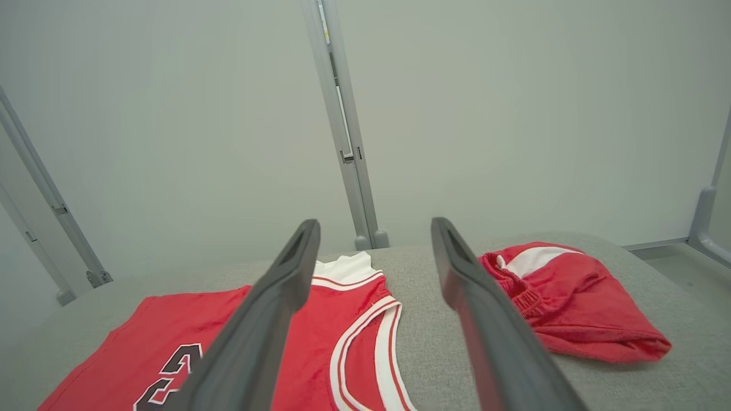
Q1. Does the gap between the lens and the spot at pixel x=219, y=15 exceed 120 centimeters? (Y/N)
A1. N

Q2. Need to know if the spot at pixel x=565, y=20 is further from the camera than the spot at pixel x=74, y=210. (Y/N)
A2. N

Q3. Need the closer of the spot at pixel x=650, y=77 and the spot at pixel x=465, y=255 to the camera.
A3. The spot at pixel x=465, y=255

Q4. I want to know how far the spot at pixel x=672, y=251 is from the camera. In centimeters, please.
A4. Approx. 79.4 centimeters

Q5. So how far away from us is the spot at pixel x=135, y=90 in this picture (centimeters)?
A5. Approx. 71.9 centimeters

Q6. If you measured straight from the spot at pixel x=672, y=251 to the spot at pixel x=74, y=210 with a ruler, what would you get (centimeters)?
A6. Approx. 187.6 centimeters

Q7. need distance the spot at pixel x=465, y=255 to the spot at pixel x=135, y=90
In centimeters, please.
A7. Approx. 95.2 centimeters

